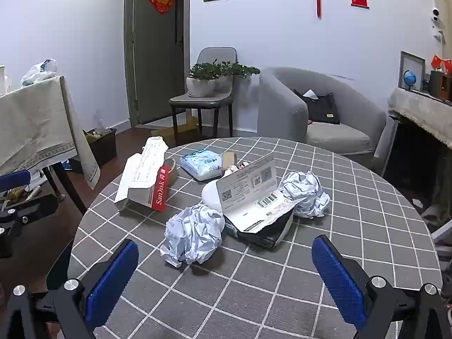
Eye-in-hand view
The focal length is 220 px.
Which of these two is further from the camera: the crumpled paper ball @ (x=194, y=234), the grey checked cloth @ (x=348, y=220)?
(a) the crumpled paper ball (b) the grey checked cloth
b
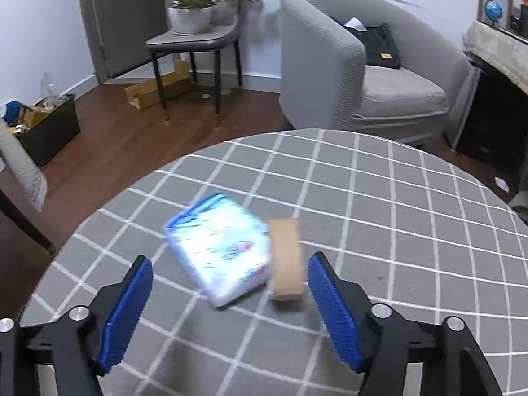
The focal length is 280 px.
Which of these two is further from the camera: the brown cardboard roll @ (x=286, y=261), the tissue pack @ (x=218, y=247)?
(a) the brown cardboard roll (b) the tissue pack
b
